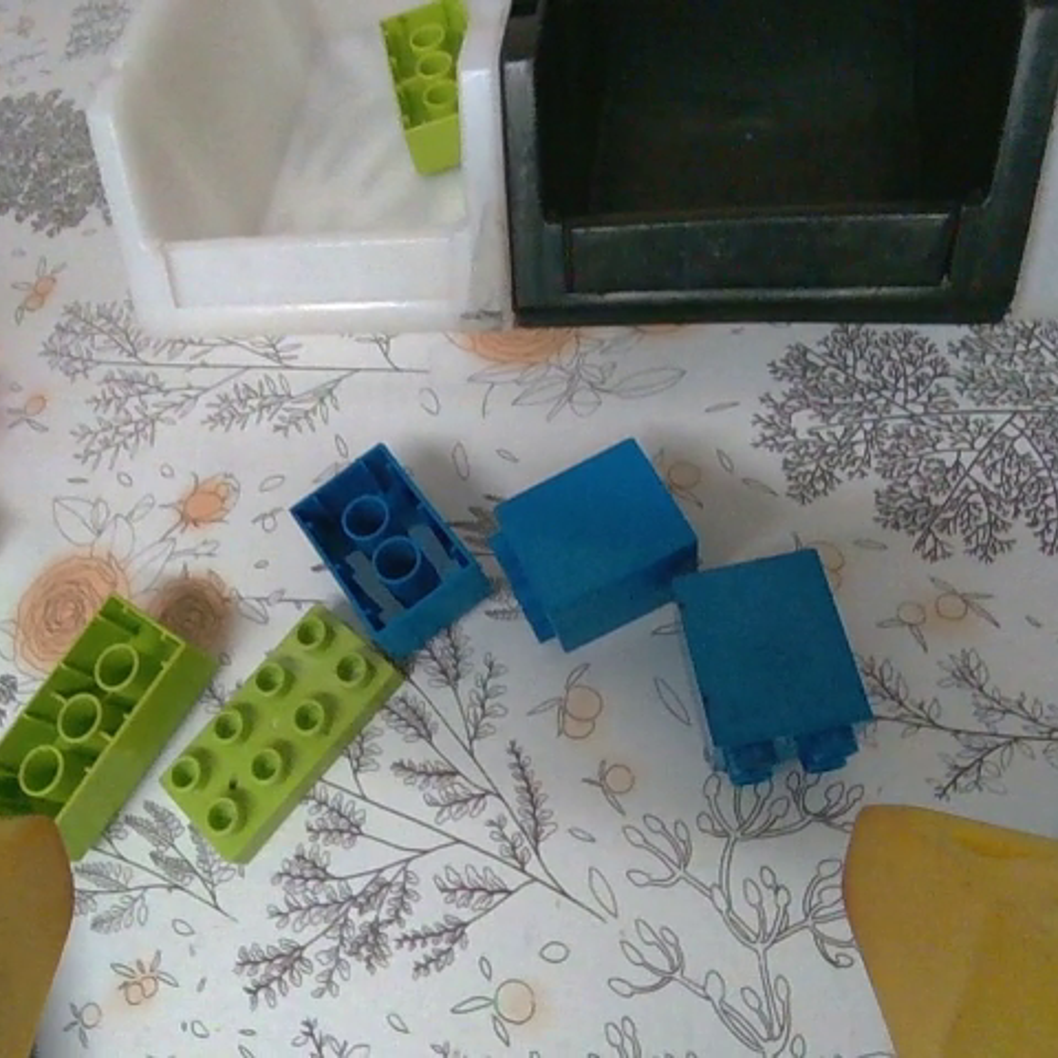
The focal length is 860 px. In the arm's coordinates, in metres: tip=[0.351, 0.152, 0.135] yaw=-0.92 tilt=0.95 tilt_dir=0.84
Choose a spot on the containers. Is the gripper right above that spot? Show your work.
Containers: at (309, 270)
Spot straight below the gripper: (591, 922)
Gap right in the image: about -0.059 m
Gap up in the image: about 0.170 m
Image right, in the arm's axes = (cos(yaw), sin(yaw)) = (cos(-0.92), sin(-0.92)) = (0.606, -0.796)
Image up, in the arm's axes = (-sin(yaw), cos(yaw)) = (0.796, 0.606)
Move = gap right * image right + gap up * image up = -0.059 * (0.606, -0.796) + 0.170 * (0.796, 0.606) = (0.100, 0.150) m
Goal = tip + move = (0.351, 0.152) + (0.100, 0.150) = (0.451, 0.302) m
Length of the move = sqrt(0.100^2 + 0.150^2) = 0.180 m
Lined up (within 0.02 m)? 0.180 >= 0.02, so no
